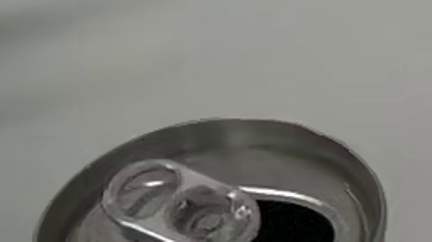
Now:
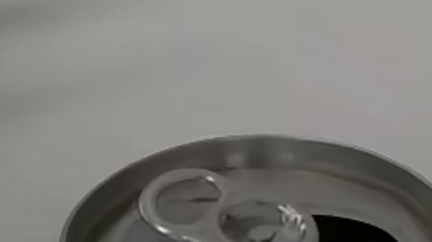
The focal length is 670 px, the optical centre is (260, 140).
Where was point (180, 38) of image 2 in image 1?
[193, 42]
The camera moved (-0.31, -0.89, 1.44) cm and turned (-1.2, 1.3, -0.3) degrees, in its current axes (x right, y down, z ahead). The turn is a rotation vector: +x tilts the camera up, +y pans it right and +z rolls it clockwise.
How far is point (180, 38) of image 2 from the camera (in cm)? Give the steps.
Match in image 1: (193, 42)
Lens distortion: small
Corrected for the turn = (193, 42) rotated by (1.2, -1.3, 0.3) degrees = (178, 27)
Shift in y = 27 - 38 = -11 px
Pixels from centre = 27 - 140 = -113 px
Depth = (focal length * move down - pixels from centre * move ahead) / shift = (670 * (-0.89) - (-113) * 1.44) / (-11) = (-596.3 - (-162.72)) / (-11) = -433.58 / (-11) = 39.4 cm
